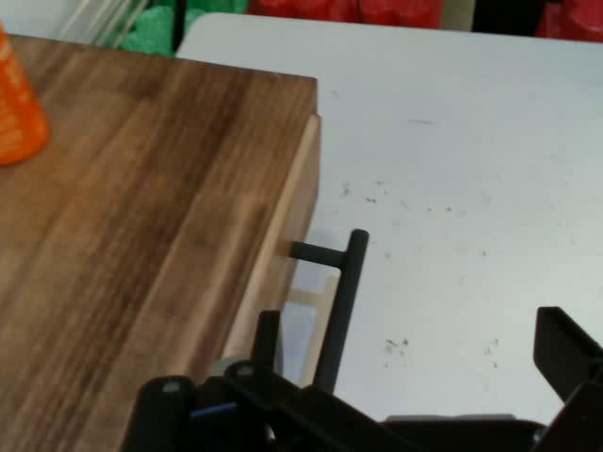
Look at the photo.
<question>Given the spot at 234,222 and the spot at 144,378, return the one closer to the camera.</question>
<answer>spot at 144,378</answer>
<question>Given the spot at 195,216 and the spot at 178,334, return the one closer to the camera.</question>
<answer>spot at 178,334</answer>
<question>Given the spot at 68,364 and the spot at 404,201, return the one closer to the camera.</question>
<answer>spot at 68,364</answer>
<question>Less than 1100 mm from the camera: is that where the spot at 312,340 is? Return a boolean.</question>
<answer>True</answer>
